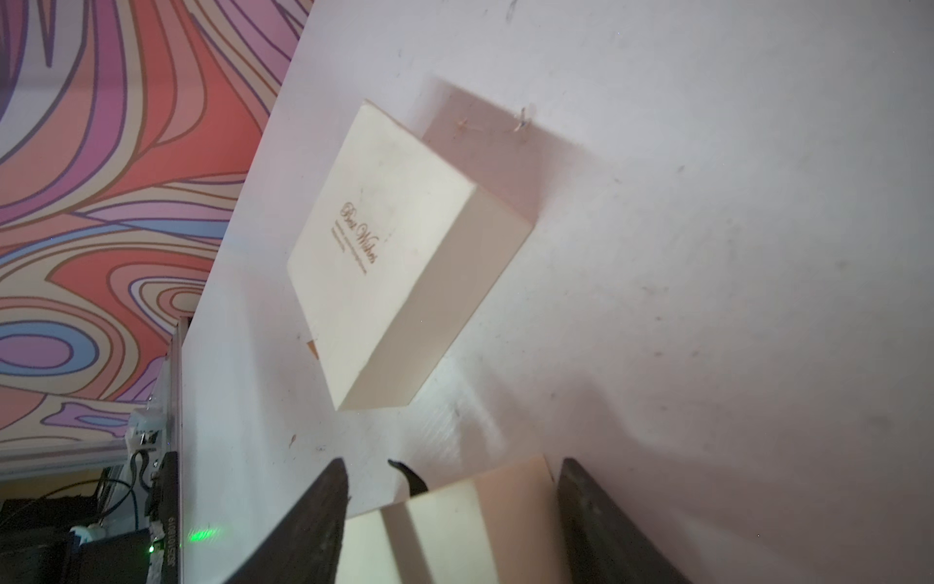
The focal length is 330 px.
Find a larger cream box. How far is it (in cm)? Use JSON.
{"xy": [406, 244], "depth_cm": 11.6}
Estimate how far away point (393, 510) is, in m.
0.093
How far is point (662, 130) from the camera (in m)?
0.098
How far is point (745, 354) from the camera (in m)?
0.078
